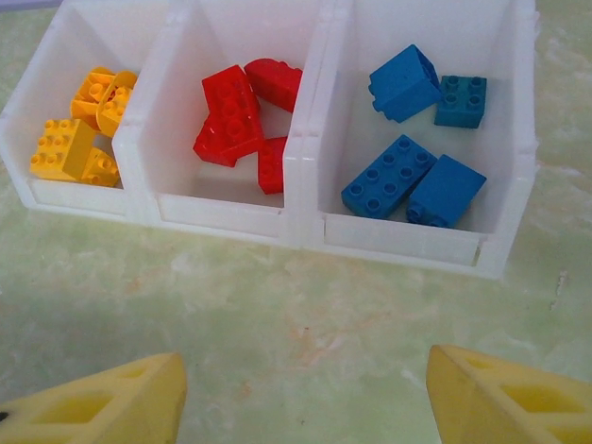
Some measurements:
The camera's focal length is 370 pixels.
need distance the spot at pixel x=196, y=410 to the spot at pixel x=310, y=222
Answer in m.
0.150 meters
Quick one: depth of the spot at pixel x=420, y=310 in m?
0.242 meters
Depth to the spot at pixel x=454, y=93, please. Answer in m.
0.263 meters
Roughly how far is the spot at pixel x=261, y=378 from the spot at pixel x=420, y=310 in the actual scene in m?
0.116 meters
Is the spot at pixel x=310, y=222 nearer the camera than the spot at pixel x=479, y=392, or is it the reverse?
the spot at pixel x=479, y=392
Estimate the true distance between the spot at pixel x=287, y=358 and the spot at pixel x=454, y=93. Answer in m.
0.221 meters
